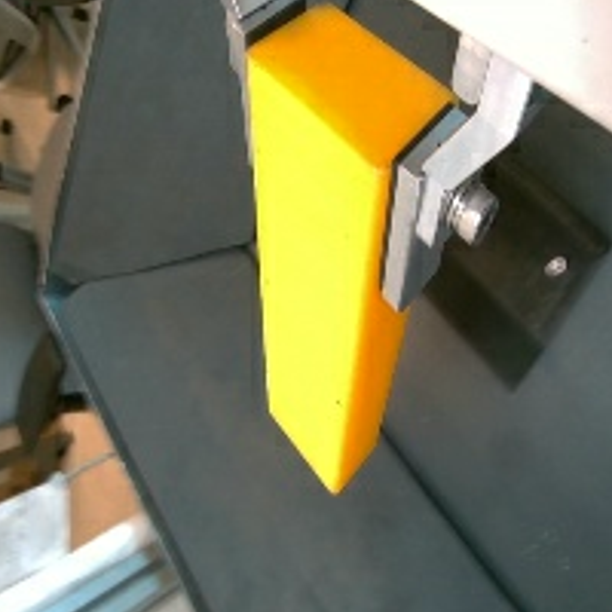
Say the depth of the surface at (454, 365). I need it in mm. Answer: 425
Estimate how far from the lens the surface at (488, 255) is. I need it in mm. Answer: 392
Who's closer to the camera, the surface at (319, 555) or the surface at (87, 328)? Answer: surface at (319, 555)
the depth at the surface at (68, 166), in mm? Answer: 521
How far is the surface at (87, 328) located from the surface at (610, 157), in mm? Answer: 527
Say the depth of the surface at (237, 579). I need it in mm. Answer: 434
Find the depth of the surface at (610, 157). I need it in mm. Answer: 341
